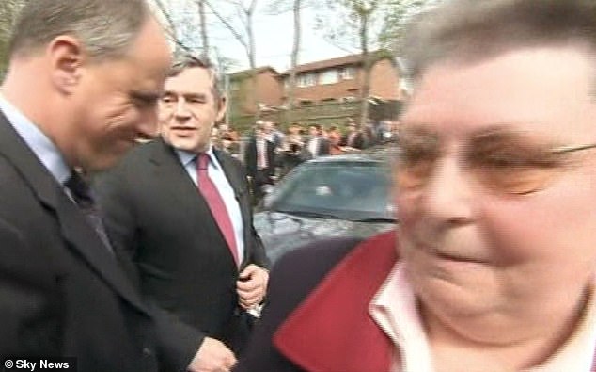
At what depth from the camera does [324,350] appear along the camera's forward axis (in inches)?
46.3

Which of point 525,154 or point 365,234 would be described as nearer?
point 525,154

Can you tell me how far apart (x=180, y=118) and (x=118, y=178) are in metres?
0.36

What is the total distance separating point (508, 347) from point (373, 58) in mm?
23195

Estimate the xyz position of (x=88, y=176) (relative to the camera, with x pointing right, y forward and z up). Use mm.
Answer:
(-551, 1979, 25)

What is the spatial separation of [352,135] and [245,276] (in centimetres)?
1494

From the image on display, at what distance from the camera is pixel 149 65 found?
75.3 inches

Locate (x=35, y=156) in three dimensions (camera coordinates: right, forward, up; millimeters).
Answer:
(-575, 1645, 64)

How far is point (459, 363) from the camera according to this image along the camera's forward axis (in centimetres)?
113

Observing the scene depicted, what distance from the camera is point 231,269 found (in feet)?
9.48

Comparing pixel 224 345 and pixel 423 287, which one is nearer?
pixel 423 287

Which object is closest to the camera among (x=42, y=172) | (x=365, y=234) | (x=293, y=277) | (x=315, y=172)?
(x=293, y=277)

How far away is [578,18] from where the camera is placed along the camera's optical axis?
1025 millimetres

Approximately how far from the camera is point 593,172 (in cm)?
102

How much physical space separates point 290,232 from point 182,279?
2597 millimetres

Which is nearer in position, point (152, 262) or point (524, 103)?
point (524, 103)

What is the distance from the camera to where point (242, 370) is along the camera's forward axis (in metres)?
1.31

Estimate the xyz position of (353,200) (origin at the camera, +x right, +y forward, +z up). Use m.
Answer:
(0.42, 5.69, -0.11)

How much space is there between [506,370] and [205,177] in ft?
6.73

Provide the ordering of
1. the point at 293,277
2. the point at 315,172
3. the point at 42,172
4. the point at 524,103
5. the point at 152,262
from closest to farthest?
1. the point at 524,103
2. the point at 293,277
3. the point at 42,172
4. the point at 152,262
5. the point at 315,172

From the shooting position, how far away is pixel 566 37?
3.32ft

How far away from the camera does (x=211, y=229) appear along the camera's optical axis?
281 centimetres

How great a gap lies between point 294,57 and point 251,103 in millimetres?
12849
